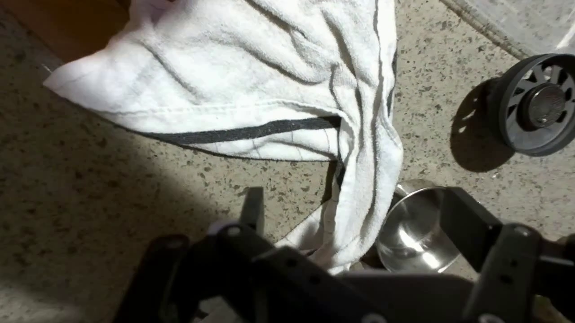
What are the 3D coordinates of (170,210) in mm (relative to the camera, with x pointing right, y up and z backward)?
(-120, -48, -330)

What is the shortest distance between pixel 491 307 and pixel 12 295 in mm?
421

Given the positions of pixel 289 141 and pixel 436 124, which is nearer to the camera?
pixel 289 141

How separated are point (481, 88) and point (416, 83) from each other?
78 millimetres

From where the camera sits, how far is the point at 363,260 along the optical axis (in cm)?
40.0

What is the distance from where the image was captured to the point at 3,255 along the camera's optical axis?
313 mm

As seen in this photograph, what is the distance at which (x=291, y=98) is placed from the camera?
310 millimetres

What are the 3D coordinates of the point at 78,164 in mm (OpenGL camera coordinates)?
(-192, -2, -300)

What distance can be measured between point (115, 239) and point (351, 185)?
24.1 centimetres

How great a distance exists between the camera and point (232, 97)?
296mm

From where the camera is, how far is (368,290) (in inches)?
3.47

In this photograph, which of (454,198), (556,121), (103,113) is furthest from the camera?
(556,121)

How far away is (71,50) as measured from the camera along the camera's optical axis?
0.272 m

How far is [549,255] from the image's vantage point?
4.37 inches

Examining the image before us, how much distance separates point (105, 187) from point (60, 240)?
2.79 inches

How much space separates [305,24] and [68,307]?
1.213 ft

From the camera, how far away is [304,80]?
0.314 m

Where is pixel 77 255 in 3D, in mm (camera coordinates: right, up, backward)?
(-211, -93, -327)

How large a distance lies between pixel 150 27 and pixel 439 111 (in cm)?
29.2

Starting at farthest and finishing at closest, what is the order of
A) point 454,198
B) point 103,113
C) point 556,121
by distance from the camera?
1. point 556,121
2. point 103,113
3. point 454,198

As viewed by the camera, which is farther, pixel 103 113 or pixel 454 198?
pixel 103 113

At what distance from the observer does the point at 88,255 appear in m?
0.329
